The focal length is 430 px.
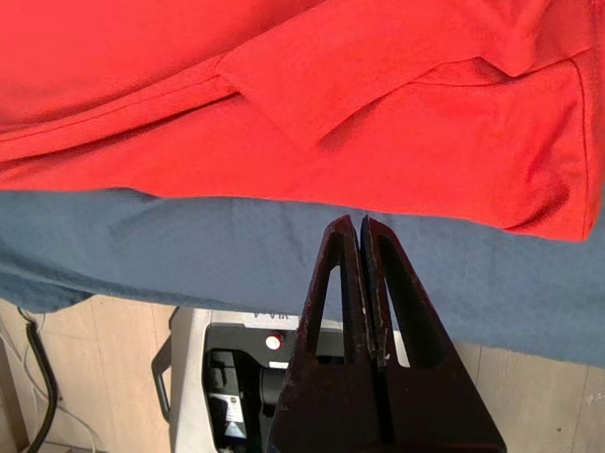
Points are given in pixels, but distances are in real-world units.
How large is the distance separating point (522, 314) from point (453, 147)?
12.3 cm

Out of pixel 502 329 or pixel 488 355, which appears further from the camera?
pixel 488 355

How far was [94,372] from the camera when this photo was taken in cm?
126.5

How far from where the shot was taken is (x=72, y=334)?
1253 millimetres

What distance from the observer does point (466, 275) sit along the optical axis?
273 mm

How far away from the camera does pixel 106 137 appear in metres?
0.310

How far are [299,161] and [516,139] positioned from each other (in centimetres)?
12.3

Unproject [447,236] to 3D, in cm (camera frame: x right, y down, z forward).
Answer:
(9.1, 0.6, 26.8)

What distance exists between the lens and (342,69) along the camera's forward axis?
23.2 centimetres

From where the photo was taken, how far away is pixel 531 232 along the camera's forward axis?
22.7 cm

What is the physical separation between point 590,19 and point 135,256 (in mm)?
342

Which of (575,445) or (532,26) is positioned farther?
(575,445)

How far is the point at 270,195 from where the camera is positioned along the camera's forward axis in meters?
0.281

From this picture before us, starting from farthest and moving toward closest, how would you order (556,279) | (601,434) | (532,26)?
(601,434) → (556,279) → (532,26)

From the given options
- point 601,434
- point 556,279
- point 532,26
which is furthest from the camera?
point 601,434

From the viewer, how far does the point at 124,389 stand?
124.4 centimetres

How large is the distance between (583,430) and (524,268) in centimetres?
82.5

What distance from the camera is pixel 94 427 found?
4.365 ft

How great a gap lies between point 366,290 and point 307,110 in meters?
0.161

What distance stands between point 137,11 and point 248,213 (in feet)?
0.473

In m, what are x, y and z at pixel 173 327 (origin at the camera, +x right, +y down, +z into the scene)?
(-0.241, 0.190, 0.815)

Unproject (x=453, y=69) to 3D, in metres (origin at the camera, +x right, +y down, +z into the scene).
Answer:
(0.079, -0.082, 0.221)

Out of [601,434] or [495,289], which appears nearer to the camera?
[495,289]
